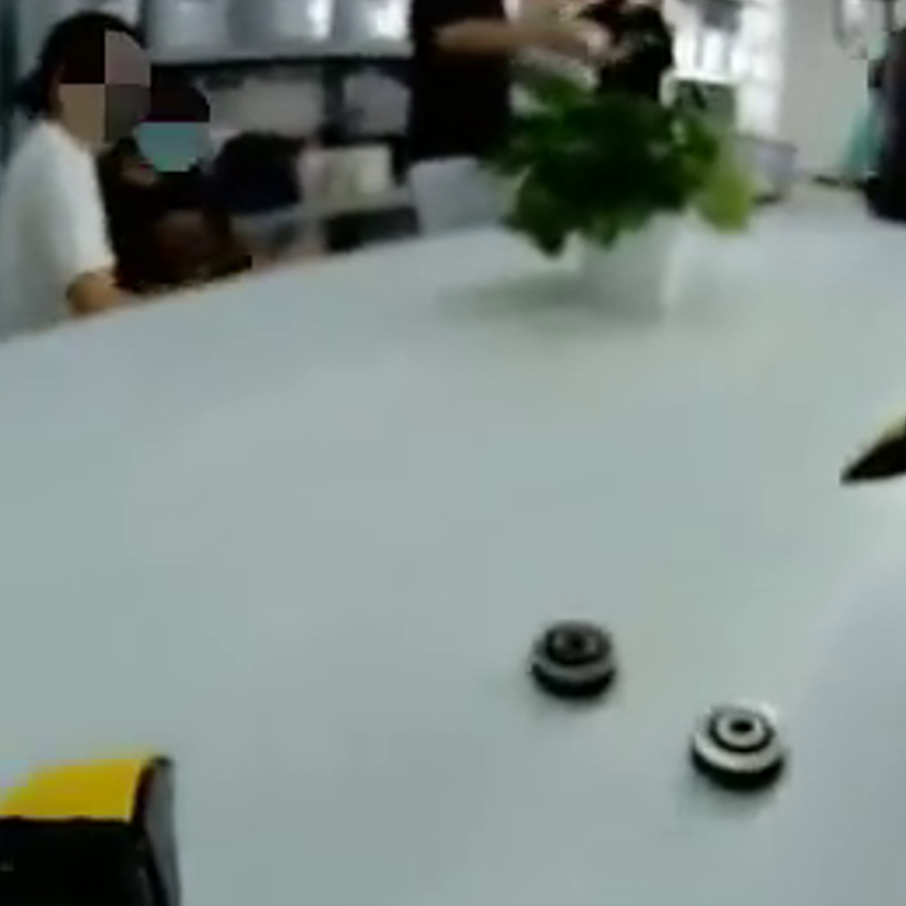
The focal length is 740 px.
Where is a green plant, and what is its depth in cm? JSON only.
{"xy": [596, 166], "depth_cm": 86.8}
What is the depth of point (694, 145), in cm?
87.4
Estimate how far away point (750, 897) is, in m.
0.23
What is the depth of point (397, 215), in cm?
292.9
